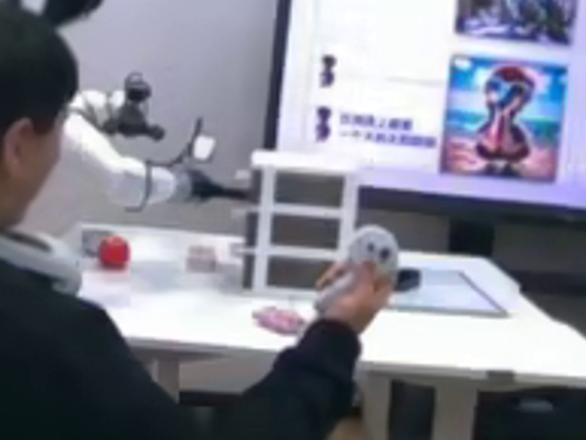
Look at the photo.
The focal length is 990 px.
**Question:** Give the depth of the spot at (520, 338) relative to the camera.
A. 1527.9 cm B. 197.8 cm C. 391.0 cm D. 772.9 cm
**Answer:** B. 197.8 cm

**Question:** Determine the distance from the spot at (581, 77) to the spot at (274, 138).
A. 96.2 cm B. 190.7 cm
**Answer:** A. 96.2 cm

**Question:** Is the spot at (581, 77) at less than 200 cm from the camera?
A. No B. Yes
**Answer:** A. No

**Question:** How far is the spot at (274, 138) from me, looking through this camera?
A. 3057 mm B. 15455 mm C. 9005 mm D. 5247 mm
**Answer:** A. 3057 mm

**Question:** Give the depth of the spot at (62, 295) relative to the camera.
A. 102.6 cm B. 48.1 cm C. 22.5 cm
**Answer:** A. 102.6 cm

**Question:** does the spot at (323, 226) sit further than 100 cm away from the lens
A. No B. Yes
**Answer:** B. Yes

